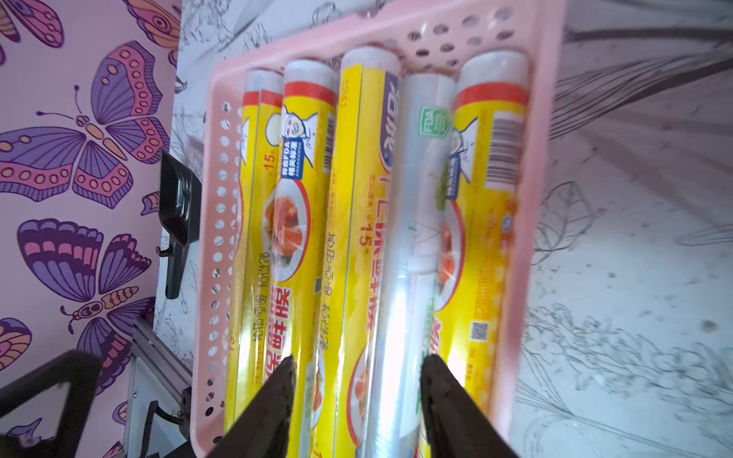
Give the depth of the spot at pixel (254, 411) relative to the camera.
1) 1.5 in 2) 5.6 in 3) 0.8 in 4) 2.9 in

4) 2.9 in

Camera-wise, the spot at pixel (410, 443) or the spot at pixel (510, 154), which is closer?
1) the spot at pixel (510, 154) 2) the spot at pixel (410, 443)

1) the spot at pixel (510, 154)

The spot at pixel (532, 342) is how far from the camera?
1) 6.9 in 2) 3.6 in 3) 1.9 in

1) 6.9 in

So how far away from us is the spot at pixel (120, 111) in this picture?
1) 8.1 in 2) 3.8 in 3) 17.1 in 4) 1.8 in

3) 17.1 in

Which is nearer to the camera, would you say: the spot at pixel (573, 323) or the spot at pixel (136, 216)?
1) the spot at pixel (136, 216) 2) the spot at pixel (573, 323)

2) the spot at pixel (573, 323)

